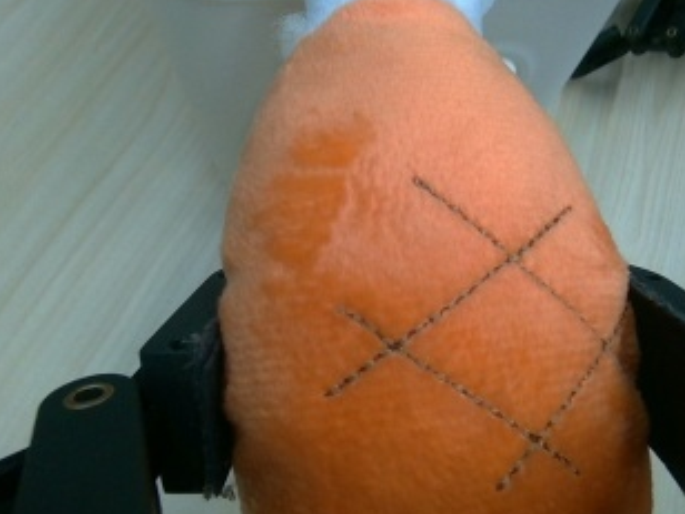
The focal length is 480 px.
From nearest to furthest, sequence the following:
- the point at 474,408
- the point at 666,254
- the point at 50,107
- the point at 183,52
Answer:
the point at 474,408, the point at 183,52, the point at 666,254, the point at 50,107

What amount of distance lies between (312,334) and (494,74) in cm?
5.0

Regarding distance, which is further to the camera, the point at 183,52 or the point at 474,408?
the point at 183,52

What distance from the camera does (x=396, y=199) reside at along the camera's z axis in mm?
65

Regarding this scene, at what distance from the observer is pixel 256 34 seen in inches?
5.80

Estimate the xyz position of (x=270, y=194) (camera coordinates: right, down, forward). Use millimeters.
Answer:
(-10, -9, 71)

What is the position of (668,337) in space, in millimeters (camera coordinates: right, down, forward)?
(51, 13, 70)

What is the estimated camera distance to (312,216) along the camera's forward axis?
0.220 ft

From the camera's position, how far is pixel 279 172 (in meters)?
0.071

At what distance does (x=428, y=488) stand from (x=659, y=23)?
1.060 feet

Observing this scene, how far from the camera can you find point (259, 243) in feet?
0.232

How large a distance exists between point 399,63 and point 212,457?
0.214 ft

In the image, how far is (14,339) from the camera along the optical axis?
246 millimetres

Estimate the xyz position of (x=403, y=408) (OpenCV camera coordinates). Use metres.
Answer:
(0.008, 0.020, 0.062)

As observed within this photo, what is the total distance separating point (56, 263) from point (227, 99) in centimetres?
14.7

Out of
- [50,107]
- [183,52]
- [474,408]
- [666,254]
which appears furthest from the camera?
[50,107]

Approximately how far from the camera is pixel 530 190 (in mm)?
67

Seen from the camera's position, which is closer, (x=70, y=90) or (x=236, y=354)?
(x=236, y=354)

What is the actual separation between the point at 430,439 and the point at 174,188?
0.249m

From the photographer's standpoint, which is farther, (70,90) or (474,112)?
(70,90)

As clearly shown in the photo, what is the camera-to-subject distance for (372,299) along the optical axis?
0.207 ft

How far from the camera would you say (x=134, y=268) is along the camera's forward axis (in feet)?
0.854
